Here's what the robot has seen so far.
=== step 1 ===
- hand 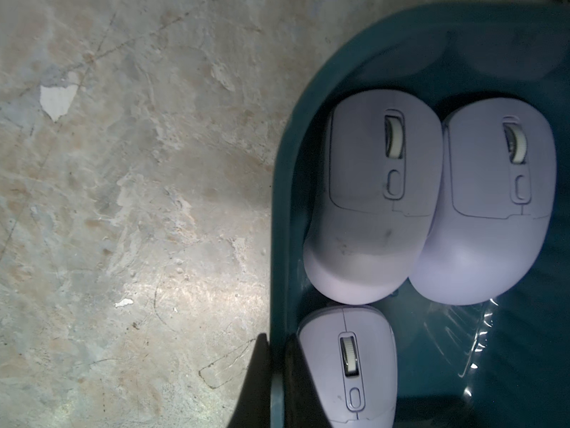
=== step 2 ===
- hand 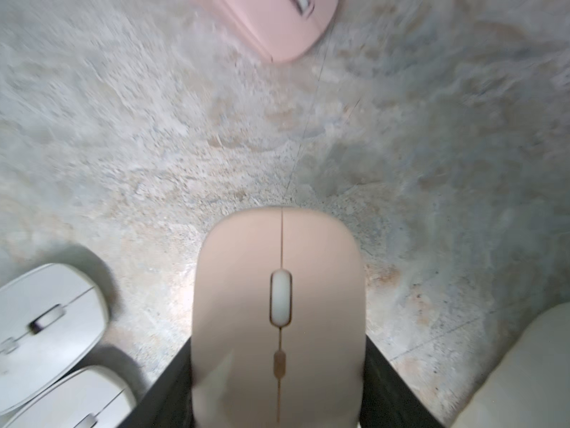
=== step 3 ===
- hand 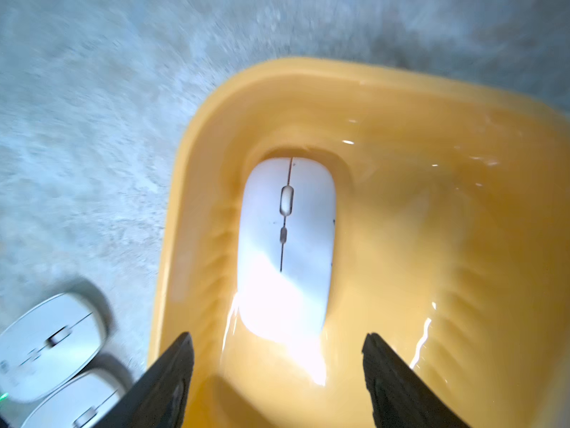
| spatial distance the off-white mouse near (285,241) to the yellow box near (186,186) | 6.0 cm |
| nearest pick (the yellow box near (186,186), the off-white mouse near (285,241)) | the yellow box |
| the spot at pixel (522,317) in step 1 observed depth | 15.9 cm |
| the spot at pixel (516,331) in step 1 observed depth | 16.2 cm |
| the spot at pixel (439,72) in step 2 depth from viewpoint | 14.7 cm |
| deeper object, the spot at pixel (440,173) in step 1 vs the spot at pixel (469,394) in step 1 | the spot at pixel (469,394) in step 1 |
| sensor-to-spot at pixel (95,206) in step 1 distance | 13.3 cm |
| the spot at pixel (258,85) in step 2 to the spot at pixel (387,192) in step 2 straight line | 9.8 cm |
